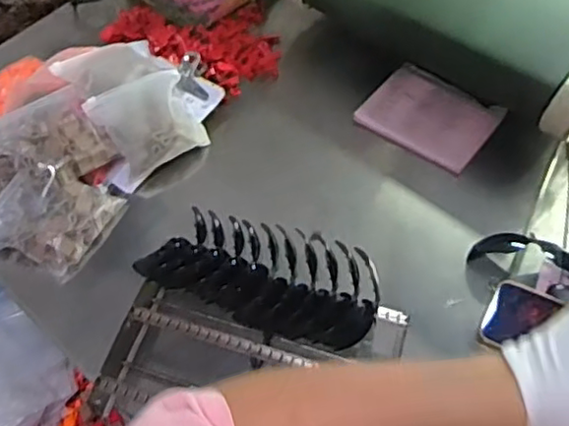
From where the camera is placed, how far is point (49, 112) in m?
0.889

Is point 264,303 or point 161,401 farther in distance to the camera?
point 264,303

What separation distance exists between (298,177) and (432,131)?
209mm

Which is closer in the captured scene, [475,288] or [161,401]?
[161,401]

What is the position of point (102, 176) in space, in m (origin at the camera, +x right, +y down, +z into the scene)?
(-0.256, -0.051, 0.902)

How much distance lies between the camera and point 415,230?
0.837 m

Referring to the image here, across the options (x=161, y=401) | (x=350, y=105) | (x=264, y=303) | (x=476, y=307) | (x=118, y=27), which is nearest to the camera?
(x=161, y=401)

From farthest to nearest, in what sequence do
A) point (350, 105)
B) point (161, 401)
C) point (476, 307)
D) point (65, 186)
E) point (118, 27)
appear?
point (118, 27) > point (350, 105) > point (65, 186) > point (476, 307) > point (161, 401)

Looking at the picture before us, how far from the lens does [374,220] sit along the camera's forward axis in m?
0.838

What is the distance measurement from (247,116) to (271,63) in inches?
4.49

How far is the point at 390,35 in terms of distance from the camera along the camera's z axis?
39.85 inches

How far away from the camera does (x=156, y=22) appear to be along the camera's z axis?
1.082m

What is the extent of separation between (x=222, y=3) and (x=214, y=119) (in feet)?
0.732

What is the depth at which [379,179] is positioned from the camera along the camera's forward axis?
88.4 cm

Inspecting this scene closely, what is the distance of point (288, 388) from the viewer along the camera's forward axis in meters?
0.524

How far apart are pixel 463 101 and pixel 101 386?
2.101 feet

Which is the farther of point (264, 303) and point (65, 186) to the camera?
point (65, 186)

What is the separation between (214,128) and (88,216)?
235 mm

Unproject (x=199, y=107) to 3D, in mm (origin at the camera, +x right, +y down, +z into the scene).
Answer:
(-125, -155, 948)

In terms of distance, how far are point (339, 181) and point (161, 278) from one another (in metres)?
0.291

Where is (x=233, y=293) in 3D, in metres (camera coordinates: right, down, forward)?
(-0.057, 0.091, 0.723)

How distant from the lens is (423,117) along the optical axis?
3.137ft

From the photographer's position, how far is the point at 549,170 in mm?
901
